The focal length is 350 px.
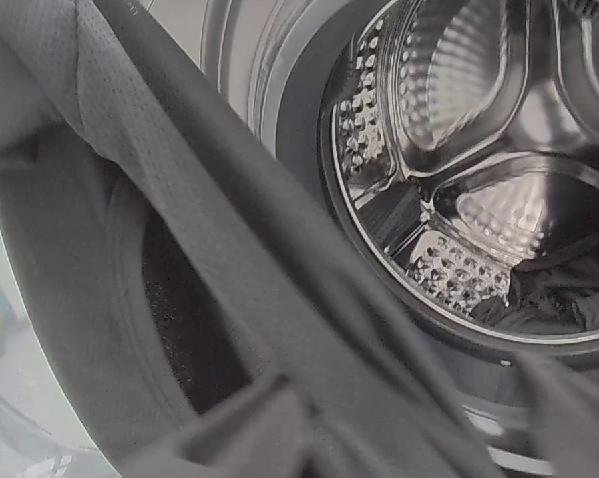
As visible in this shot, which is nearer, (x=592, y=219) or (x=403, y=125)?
(x=592, y=219)

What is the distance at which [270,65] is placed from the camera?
207 millimetres

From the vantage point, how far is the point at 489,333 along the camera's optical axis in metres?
0.287

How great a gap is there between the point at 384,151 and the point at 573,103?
287mm

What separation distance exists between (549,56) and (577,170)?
145mm

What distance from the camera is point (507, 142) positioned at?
0.367 metres

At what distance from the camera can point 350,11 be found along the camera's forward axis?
0.499 feet

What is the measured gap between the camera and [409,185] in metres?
0.514

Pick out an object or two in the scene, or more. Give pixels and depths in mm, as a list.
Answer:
- drum [521, 101]: 322 mm

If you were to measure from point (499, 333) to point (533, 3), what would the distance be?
35.7 centimetres

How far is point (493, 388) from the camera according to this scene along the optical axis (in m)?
0.246

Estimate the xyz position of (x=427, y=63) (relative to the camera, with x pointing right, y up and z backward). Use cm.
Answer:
(16.6, 24.2, -41.3)

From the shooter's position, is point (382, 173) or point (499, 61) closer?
point (499, 61)

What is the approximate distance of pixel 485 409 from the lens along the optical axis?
236 millimetres

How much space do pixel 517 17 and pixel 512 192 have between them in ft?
0.768

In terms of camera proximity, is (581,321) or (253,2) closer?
(253,2)

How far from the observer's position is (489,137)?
0.378 m

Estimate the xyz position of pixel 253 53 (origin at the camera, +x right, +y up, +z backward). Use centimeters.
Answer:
(-3.8, 12.5, -22.5)
